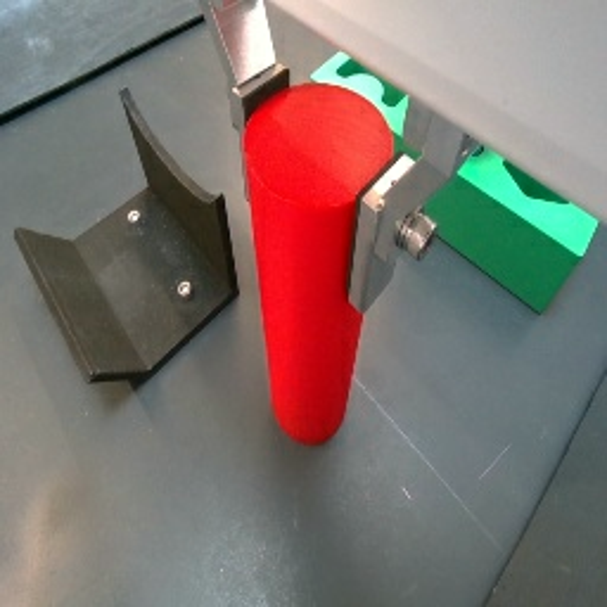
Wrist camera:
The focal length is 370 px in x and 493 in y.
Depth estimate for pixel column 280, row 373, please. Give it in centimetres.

19.4 centimetres

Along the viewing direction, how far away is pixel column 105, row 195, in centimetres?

32.8 centimetres

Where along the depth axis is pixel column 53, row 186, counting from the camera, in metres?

0.333 metres

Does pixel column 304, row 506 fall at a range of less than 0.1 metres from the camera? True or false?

false

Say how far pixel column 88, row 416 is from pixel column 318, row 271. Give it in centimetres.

18.9 centimetres

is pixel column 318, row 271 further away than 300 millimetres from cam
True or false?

false

